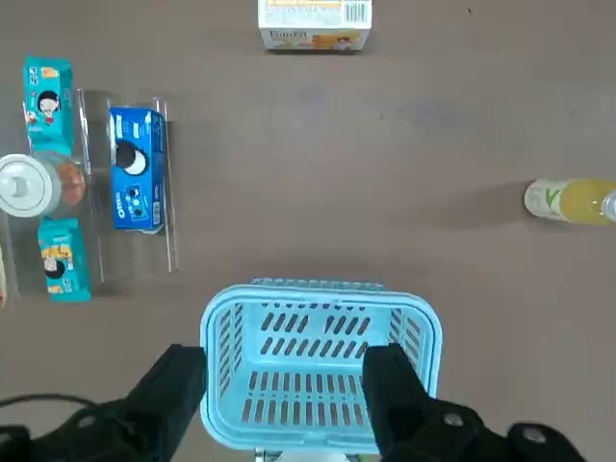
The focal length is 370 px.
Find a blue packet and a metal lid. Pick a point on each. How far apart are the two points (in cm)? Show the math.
Blue packet: at (137, 171), depth ≈ 54.6 cm
Metal lid: at (24, 183), depth ≈ 45.5 cm
Gap across the image ≈ 10.2 cm
Depth gap = 54.6 - 45.5 = 9.1 cm
Total distance = √(gap across the image² + depth gap²) = √(10.2² + 9.1²) = 13.7 cm
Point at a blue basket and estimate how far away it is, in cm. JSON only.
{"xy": [321, 317], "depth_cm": 67.4}
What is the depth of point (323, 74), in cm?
61.0
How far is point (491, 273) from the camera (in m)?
0.667
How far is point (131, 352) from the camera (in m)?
0.681
